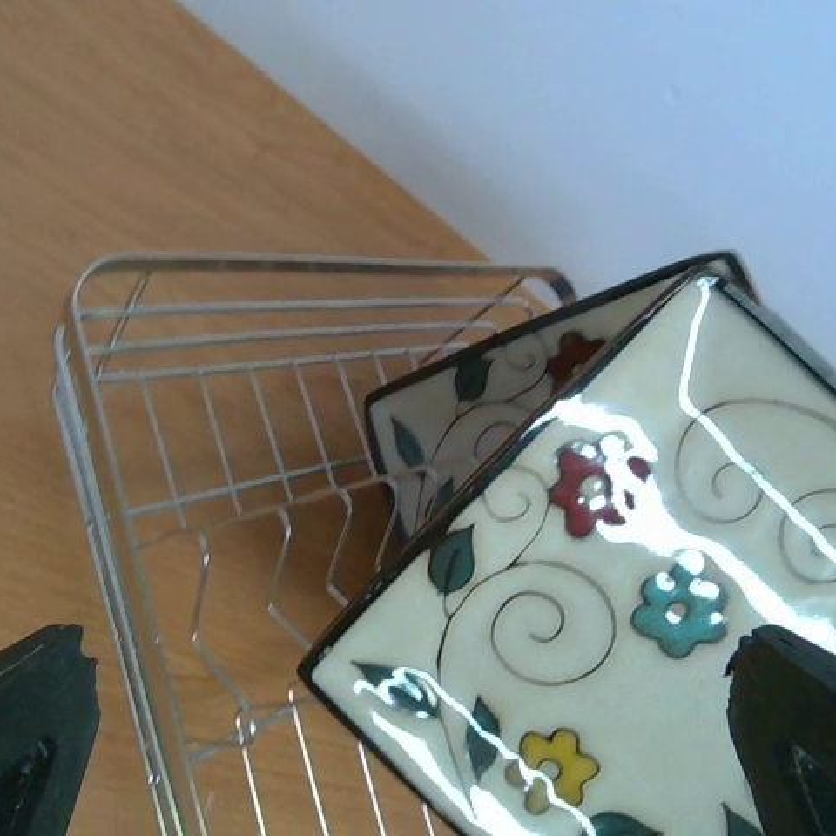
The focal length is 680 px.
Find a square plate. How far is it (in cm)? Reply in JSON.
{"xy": [438, 422], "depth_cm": 38.1}
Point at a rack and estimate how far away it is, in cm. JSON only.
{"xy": [218, 375], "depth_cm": 37.7}
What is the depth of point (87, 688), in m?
0.094
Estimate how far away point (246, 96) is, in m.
0.448
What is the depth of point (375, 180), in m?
0.507
